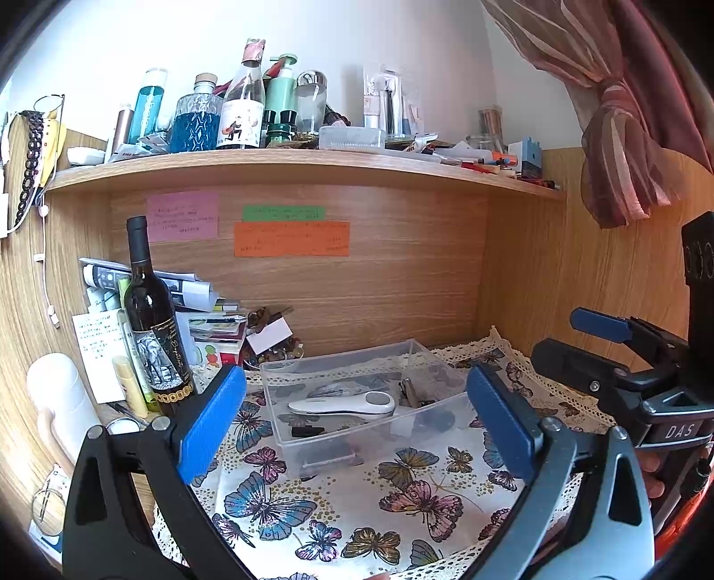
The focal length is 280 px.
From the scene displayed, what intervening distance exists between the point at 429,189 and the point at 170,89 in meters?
0.54

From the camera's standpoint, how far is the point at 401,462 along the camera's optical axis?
28.3 cm

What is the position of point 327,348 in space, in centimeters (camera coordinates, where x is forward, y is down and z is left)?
(54.2, 12.0, 6.0)

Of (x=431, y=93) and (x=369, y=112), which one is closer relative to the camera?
(x=369, y=112)

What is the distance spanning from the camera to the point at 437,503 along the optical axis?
0.22 metres

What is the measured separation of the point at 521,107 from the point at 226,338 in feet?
2.43

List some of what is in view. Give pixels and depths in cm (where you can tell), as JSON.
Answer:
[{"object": "clear plastic box", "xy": [285, 428]}, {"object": "metal clip", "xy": [408, 393], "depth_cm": 40.6}, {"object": "crowded shelf", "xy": [290, 164], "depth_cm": 24.5}, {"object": "dark wine bottle", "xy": [151, 321], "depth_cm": 25.6}]

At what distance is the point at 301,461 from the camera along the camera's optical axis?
0.24m

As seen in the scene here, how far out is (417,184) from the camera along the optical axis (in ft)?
1.29

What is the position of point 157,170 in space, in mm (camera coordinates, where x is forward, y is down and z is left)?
(204, -119, 202)

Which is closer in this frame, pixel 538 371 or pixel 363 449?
pixel 538 371

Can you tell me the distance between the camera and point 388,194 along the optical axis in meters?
0.49

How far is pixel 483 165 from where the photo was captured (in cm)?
30.4

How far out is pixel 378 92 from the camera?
389 mm

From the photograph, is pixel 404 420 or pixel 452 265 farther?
pixel 452 265

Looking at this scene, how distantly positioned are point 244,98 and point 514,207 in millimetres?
503

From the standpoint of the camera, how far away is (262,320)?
16.50 inches

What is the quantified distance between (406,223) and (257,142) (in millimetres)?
331
